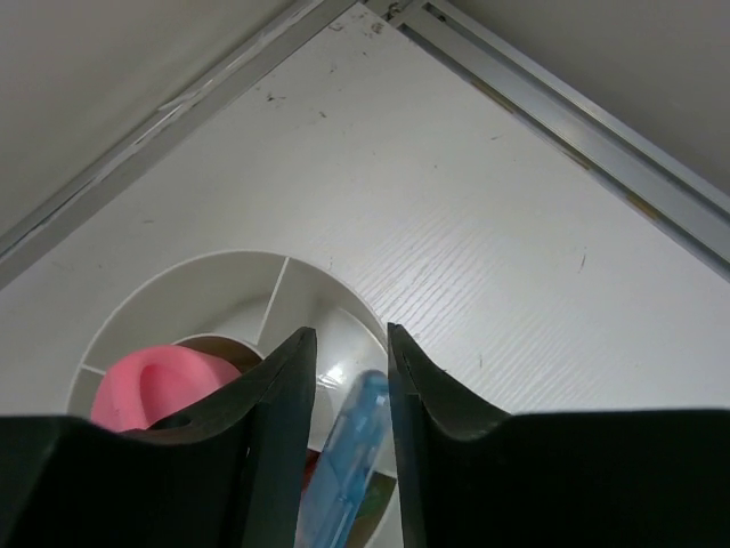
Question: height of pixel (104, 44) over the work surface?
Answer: 2.3 inches

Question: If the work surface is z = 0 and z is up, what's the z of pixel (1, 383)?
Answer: 0.0 inches

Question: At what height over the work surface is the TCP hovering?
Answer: 5.3 inches

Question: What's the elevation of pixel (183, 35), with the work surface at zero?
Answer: 1.1 inches

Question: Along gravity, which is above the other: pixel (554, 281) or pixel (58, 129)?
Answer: pixel (58, 129)

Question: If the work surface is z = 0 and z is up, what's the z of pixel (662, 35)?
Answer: 1.9 inches

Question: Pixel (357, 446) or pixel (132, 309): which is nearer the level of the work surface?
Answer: pixel (132, 309)

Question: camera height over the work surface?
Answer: 11.1 inches

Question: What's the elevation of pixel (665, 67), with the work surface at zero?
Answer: 1.2 inches

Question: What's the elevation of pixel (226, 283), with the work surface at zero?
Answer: 2.8 inches

